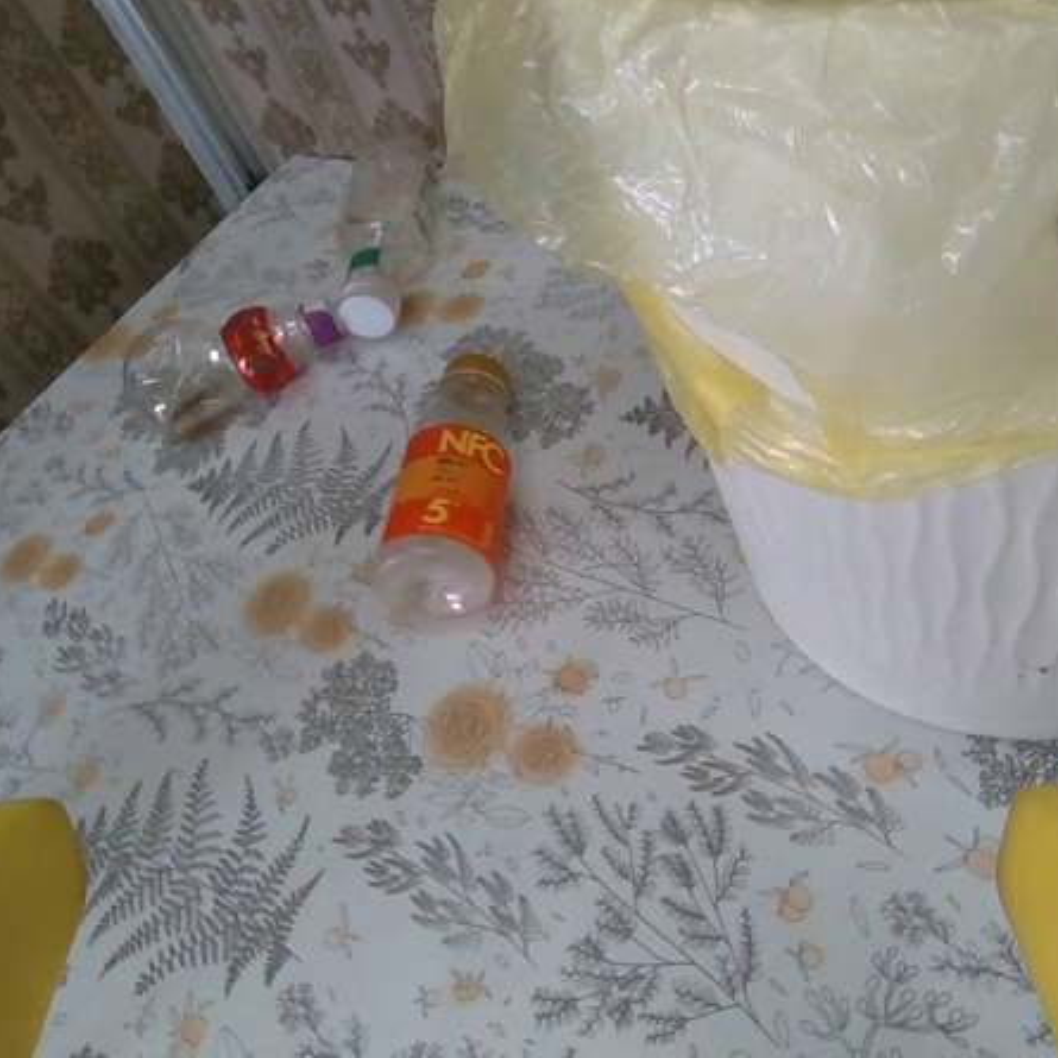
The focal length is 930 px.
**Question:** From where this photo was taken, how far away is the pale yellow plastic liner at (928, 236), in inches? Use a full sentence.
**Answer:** Measured from the camera, the pale yellow plastic liner at (928, 236) is 6.2 in away.

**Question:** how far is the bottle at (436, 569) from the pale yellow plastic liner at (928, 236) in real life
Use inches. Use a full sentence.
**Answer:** As the crow flies, the pale yellow plastic liner at (928, 236) to the bottle at (436, 569) is 12.4 in.

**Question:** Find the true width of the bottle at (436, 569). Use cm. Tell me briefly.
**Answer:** The width of the bottle at (436, 569) is 5.4 cm.

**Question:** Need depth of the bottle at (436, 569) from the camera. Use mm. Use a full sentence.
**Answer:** The estimated depth of the bottle at (436, 569) from the camera is 439 mm.

